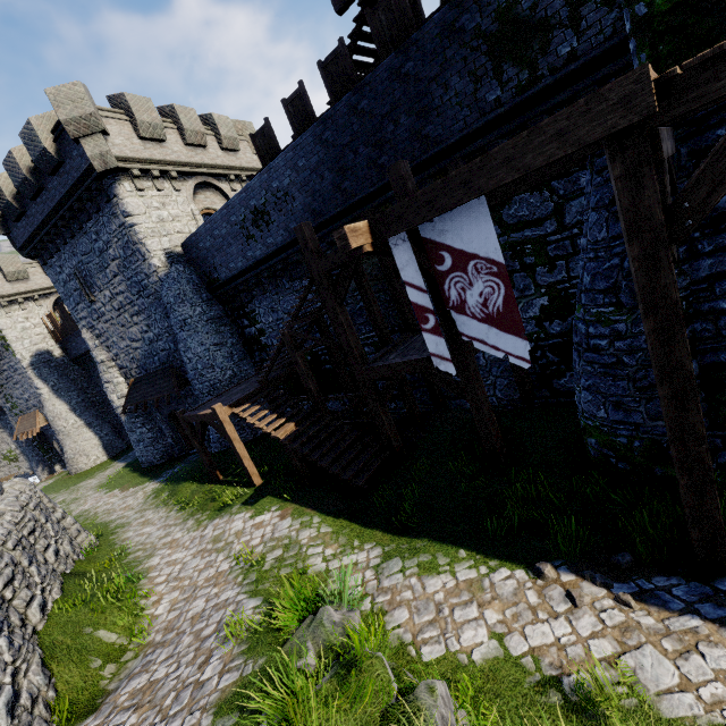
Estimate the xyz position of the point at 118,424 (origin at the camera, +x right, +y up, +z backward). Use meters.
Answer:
(-21.29, -5.38, -31.61)

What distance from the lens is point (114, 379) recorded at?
2191 centimetres

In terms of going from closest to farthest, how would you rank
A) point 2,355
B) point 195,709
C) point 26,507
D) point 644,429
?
point 195,709 → point 644,429 → point 26,507 → point 2,355

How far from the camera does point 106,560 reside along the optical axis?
36.8 ft

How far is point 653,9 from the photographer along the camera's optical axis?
507 centimetres

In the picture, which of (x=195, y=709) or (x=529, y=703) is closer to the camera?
(x=529, y=703)

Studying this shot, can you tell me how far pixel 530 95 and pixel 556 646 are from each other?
999 cm

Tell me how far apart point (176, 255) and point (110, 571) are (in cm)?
1336

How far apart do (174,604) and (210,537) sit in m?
2.34

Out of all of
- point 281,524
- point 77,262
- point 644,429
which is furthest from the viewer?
point 77,262

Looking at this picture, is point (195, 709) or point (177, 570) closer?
point (195, 709)

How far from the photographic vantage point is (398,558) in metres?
7.02

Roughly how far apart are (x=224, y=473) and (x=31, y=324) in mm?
25268

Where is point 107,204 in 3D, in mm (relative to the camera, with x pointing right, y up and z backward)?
(-11781, 7288, -16719)

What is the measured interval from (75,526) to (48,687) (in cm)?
805

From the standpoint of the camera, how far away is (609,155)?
379cm

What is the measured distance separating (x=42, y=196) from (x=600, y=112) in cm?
2364

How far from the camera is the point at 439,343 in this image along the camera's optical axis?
6.29m

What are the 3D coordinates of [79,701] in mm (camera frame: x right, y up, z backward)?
(-5108, -6111, -6551)

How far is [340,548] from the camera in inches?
319

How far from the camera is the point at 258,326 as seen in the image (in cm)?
1784

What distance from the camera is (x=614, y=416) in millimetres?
6328
